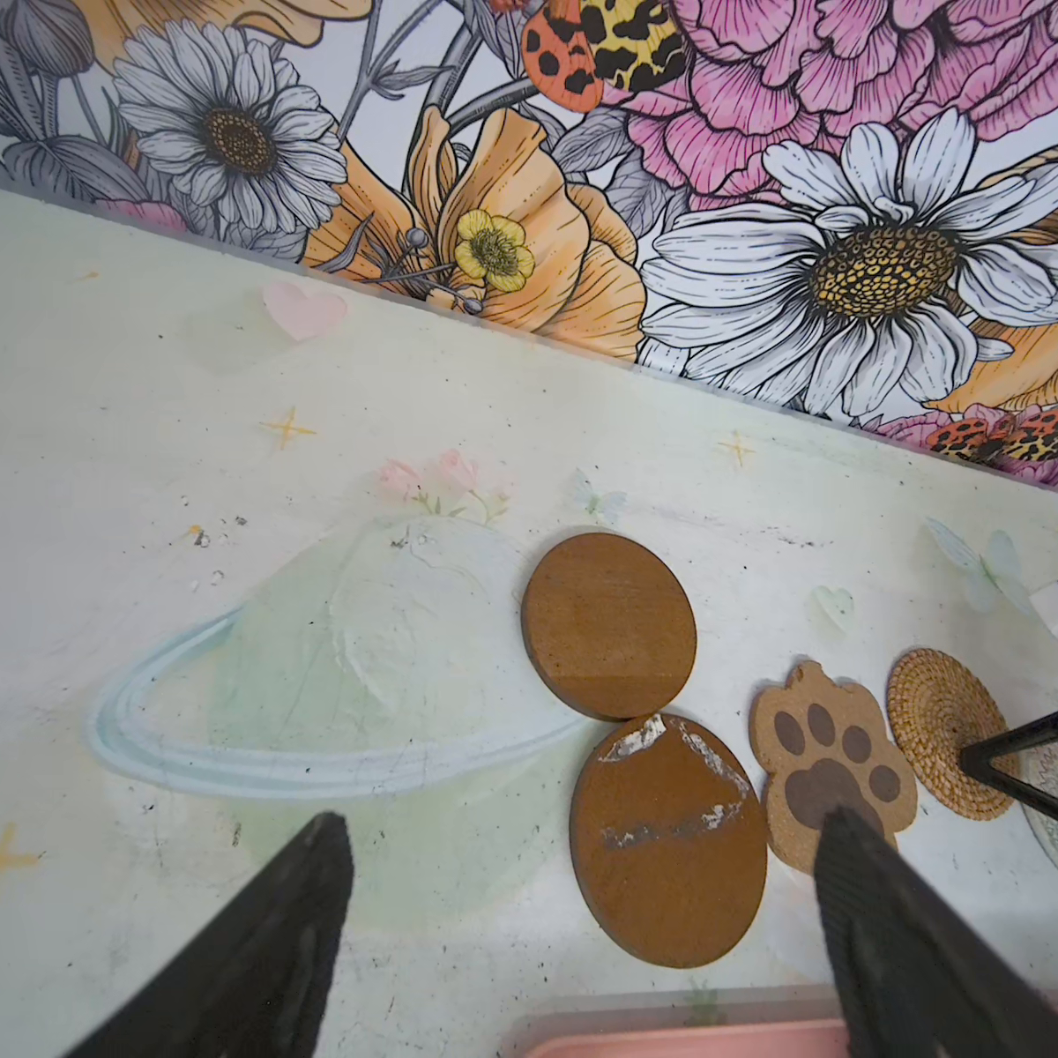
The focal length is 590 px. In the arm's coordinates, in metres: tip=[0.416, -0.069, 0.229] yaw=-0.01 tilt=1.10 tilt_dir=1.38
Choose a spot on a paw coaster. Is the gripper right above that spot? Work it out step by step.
Paw coaster: pixel (823, 747)
Where the gripper would land: (416, 919)
Offset right in the image: about 0.233 m
Offset up in the image: about 0.085 m
Image right, in the arm's axes = (cos(yaw), sin(yaw)) = (cos(-0.01), sin(-0.01)) = (1.000, -0.010)
Image up, in the arm's axes = (-sin(yaw), cos(yaw)) = (0.010, 1.000)
Move = offset right * image right + offset up * image up = 0.233 * (1.000, -0.010) + 0.085 * (0.010, 1.000) = (0.234, 0.083) m
New position = tip + move = (0.416, -0.069) + (0.234, 0.083) = (0.650, 0.014) m
Distance to move = sqrt(0.234^2 + 0.083^2) = 0.248 m
Lined up (within 0.02 m)? 0.248 >= 0.02, so no
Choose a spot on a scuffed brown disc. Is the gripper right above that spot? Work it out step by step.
Scuffed brown disc: pixel (665, 821)
Where the gripper would land: (416, 919)
Offset right in the image: about 0.118 m
Offset up in the image: about 0.040 m
Image right, in the arm's axes = (cos(yaw), sin(yaw)) = (cos(-0.01), sin(-0.01)) = (1.000, -0.010)
Image up, in the arm's axes = (-sin(yaw), cos(yaw)) = (0.010, 1.000)
Move = offset right * image right + offset up * image up = 0.118 * (1.000, -0.010) + 0.040 * (0.010, 1.000) = (0.118, 0.039) m
New position = tip + move = (0.416, -0.069) + (0.118, 0.039) = (0.534, -0.030) m
Distance to move = sqrt(0.118^2 + 0.039^2) = 0.124 m
Lined up (within 0.02 m)? 0.124 >= 0.02, so no
